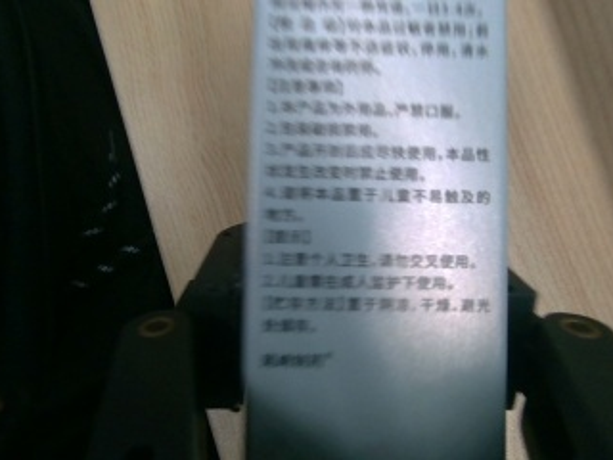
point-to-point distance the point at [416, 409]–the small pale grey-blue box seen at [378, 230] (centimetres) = 3
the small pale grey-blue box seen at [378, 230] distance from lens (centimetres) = 6
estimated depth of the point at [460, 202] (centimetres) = 6
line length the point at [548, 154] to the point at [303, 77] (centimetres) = 12
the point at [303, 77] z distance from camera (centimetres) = 6
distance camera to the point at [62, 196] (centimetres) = 18
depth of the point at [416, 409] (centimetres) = 6
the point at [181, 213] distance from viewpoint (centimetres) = 15
